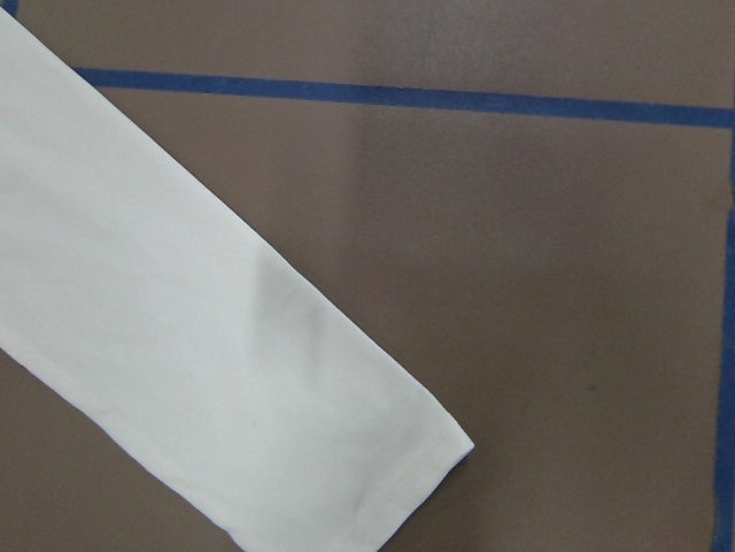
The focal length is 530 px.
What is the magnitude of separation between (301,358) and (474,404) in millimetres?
89

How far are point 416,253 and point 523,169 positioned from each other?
0.224ft

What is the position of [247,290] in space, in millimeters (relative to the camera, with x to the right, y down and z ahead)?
(-63, 8, 276)

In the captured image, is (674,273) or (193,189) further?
(193,189)

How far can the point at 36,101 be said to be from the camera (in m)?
0.30

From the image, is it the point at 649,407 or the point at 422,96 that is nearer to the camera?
the point at 649,407

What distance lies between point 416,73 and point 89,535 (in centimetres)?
29.3

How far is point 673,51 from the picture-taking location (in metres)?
0.27

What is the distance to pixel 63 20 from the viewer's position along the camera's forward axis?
30.1cm

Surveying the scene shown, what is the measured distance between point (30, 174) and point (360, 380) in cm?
21.5

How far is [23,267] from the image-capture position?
289 mm

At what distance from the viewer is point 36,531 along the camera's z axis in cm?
27.6

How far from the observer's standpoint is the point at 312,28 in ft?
0.94

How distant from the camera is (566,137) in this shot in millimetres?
266

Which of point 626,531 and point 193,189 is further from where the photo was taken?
point 193,189

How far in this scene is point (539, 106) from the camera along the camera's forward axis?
269mm

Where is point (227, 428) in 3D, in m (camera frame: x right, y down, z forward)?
(-0.072, 0.079, 0.271)

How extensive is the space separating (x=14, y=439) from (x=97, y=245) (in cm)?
11.2

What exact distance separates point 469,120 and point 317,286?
0.379 ft

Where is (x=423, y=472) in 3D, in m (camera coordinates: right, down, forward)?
(0.026, 0.096, 0.259)

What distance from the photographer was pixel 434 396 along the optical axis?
262 millimetres
